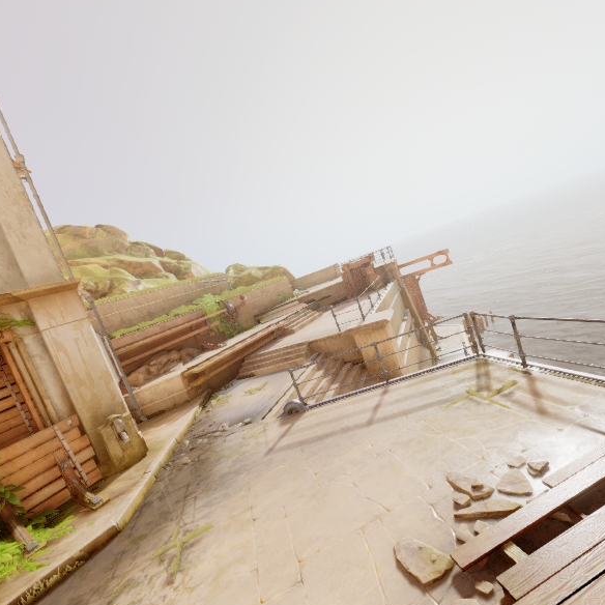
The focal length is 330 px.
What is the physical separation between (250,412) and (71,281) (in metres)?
5.39

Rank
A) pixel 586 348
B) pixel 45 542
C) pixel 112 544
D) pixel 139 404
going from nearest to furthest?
1. pixel 112 544
2. pixel 45 542
3. pixel 139 404
4. pixel 586 348

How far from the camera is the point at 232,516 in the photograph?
490cm

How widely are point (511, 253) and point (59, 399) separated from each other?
78.4 m

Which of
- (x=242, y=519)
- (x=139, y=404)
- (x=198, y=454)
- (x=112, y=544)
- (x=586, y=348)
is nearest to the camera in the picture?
(x=242, y=519)

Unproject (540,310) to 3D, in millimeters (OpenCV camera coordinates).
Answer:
(22181, 769, 30431)

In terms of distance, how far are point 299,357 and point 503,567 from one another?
31.2 feet

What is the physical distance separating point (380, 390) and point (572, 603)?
4.99 meters

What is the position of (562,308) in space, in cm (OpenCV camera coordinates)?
(2310, 55, 2899)

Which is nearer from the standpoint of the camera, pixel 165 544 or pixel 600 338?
pixel 165 544

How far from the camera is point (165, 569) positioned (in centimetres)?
434

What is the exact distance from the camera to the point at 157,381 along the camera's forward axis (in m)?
11.5

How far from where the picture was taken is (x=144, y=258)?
2673 cm

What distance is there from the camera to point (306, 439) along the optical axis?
6343mm

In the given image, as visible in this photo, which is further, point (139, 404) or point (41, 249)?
point (139, 404)

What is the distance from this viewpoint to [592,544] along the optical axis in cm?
264

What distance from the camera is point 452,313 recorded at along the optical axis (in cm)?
4009

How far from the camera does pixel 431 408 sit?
5.78 metres

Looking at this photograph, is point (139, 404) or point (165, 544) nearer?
point (165, 544)

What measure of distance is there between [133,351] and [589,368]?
24.0 metres

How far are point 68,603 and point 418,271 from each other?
70.9 ft

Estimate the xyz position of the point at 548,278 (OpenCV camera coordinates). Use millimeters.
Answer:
(30042, -2914, 39846)

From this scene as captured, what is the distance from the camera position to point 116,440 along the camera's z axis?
25.1 ft
